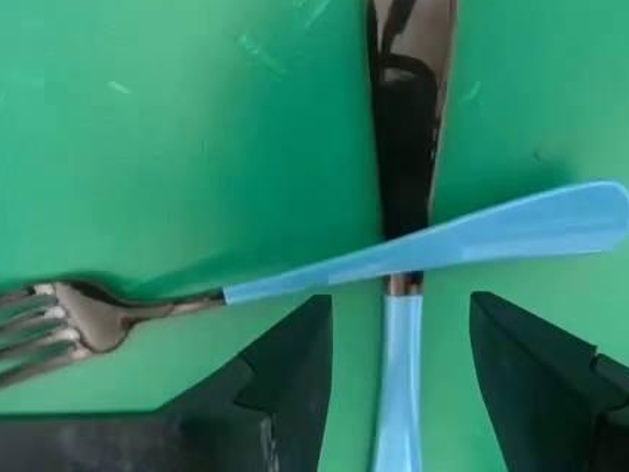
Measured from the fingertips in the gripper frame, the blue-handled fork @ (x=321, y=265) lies 1.9 centimeters left, 0.8 centimeters up and 1.2 centimeters forward.
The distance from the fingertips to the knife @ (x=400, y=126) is 4.4 centimeters.
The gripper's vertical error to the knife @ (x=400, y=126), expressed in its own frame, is 4.1 centimeters up.
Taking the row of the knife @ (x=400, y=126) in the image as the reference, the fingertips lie below it.
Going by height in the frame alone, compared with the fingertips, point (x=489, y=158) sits higher.
